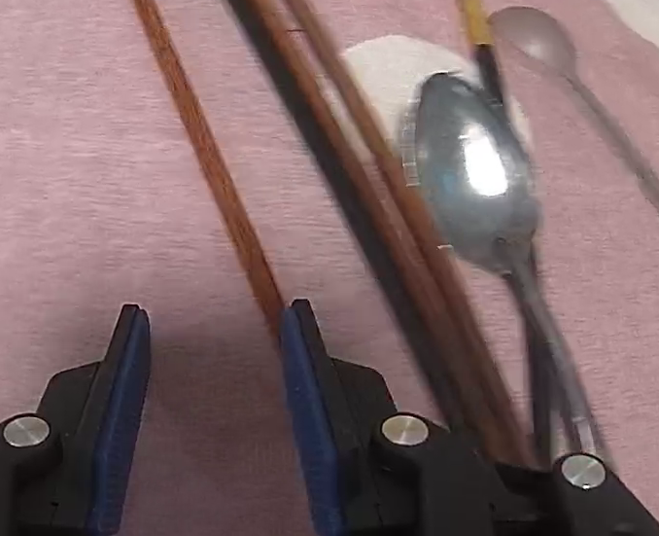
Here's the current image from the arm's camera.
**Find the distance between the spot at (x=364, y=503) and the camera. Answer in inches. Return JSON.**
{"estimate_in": 2.8}

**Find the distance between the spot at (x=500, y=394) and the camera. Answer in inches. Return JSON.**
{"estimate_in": 5.7}

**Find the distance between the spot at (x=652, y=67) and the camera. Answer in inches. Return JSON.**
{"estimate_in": 9.5}

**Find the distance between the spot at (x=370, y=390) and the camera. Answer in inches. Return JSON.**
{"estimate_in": 3.7}

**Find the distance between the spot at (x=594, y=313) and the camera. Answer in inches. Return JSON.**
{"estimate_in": 6.5}

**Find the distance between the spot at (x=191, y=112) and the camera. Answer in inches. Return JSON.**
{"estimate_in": 6.5}

